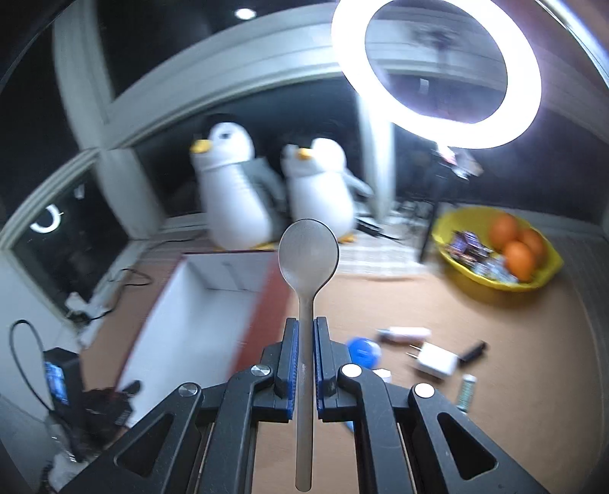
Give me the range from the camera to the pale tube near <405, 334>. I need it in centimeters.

28.8 cm

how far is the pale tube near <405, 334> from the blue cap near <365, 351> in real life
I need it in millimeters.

60 mm

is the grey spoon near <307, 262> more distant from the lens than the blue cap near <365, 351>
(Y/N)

N

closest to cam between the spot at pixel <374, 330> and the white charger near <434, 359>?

the white charger near <434, 359>

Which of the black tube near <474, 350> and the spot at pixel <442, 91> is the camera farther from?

the black tube near <474, 350>

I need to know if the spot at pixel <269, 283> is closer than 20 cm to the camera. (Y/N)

N

